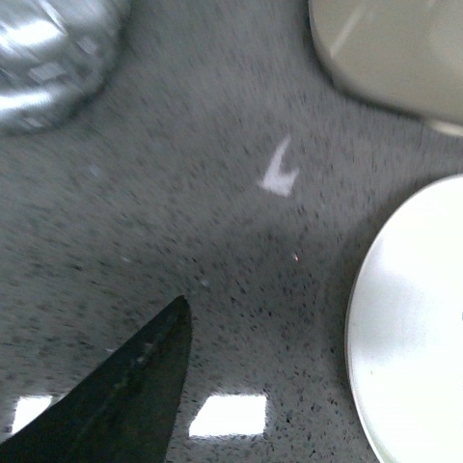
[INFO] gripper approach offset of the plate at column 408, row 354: 8cm
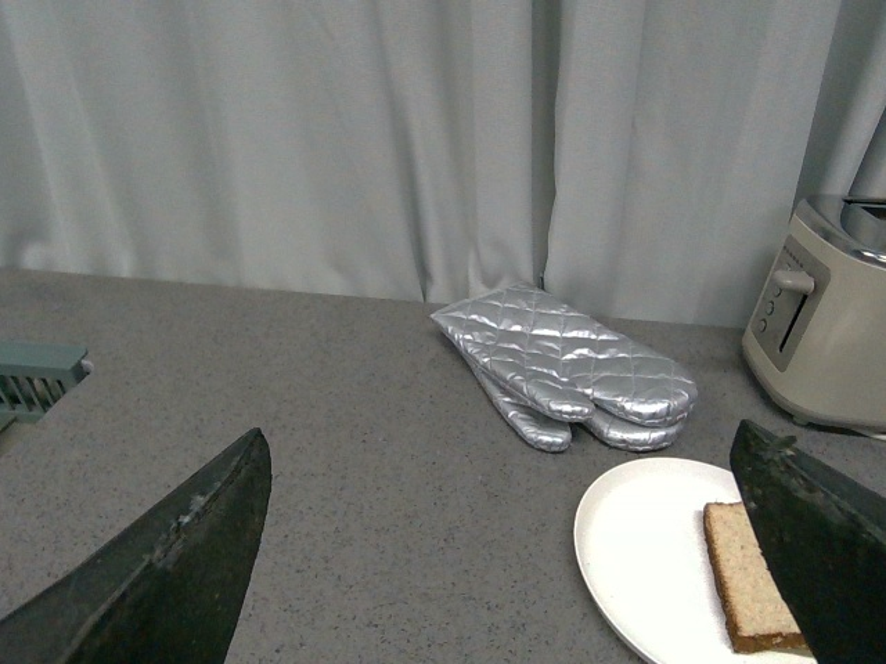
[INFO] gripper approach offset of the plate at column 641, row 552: 20cm
